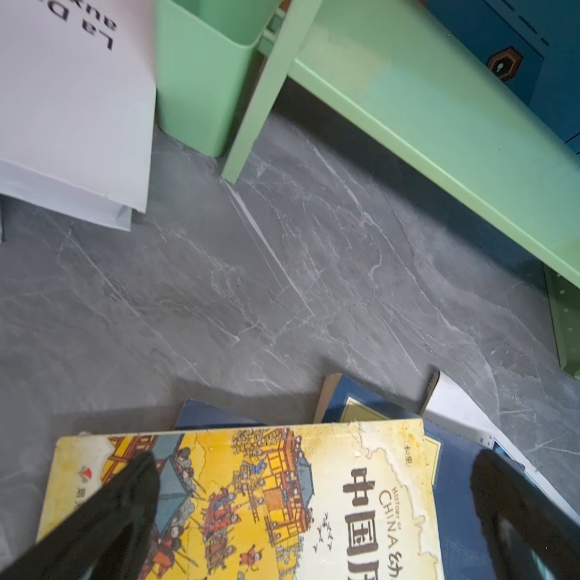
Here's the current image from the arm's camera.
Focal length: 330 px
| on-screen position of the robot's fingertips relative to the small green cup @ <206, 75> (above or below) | below |
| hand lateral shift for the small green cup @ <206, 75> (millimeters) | 70 left |
